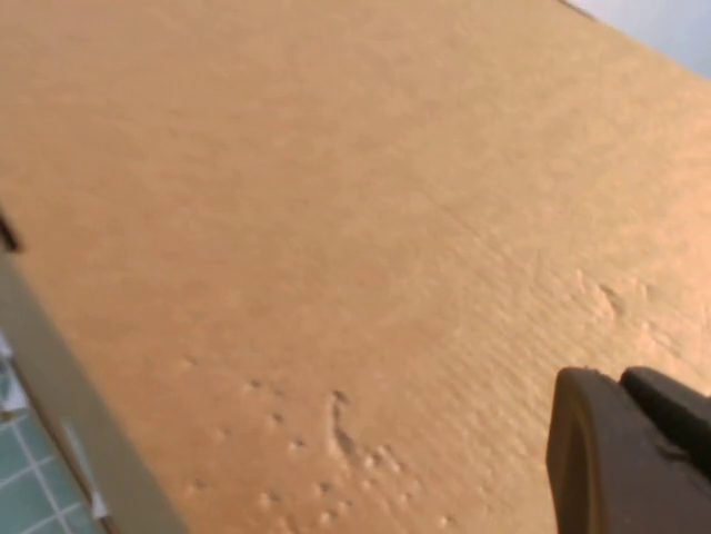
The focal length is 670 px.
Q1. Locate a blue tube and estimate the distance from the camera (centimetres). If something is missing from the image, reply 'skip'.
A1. skip

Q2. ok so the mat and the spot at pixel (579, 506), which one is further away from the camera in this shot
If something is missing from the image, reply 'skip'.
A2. The mat lies farther out.

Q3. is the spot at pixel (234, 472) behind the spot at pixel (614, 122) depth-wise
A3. No

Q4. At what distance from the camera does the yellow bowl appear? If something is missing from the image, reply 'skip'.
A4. skip

